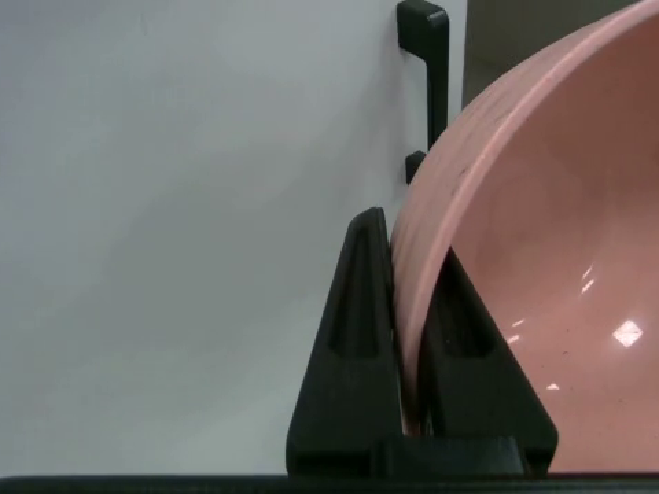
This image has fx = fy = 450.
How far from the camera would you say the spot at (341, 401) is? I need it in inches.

Somewhere near 2.7 inches.

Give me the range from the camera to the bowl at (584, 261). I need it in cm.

It's 15.6 centimetres away.

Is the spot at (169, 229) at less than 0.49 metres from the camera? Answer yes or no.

Yes.

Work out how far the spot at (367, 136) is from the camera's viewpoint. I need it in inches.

Its depth is about 9.2 inches.

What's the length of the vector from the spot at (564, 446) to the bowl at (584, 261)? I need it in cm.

The distance is about 6.4 centimetres.

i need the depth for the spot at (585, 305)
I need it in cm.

Its depth is about 15.8 centimetres.

